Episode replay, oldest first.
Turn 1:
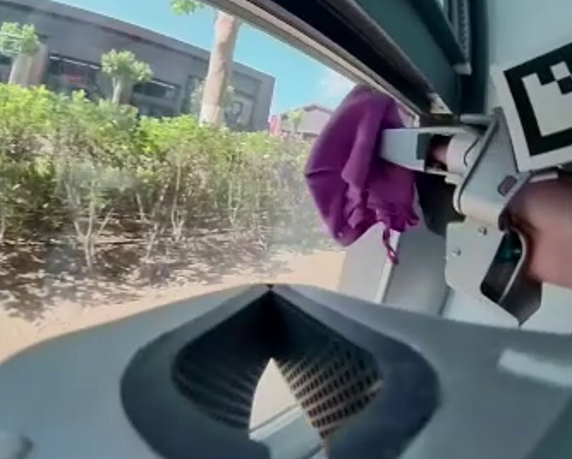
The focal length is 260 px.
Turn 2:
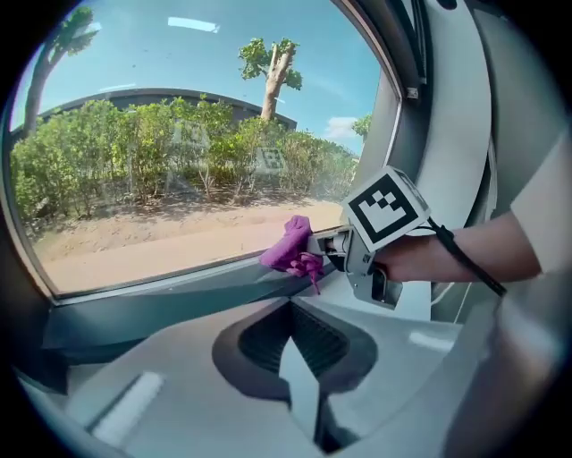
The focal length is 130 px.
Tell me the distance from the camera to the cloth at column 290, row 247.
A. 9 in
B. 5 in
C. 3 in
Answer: A. 9 in
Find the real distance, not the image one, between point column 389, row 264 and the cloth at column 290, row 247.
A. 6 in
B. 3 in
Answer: A. 6 in
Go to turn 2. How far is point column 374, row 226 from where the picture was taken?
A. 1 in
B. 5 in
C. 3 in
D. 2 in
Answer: B. 5 in
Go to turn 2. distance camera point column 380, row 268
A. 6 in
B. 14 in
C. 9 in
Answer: A. 6 in
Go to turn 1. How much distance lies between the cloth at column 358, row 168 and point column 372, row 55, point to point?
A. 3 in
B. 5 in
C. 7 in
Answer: C. 7 in
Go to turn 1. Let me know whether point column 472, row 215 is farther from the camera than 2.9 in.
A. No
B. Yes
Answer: B. Yes
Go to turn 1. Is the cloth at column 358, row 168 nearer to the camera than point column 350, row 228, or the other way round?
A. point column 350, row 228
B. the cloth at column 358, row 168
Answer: B. the cloth at column 358, row 168
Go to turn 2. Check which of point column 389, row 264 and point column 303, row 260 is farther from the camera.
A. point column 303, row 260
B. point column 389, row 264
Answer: A. point column 303, row 260
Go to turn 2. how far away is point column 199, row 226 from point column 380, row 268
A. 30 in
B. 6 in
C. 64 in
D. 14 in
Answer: A. 30 in
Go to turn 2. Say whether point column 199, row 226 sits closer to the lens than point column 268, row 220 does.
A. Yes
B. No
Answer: A. Yes
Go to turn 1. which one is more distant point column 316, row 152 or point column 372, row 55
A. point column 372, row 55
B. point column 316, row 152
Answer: A. point column 372, row 55
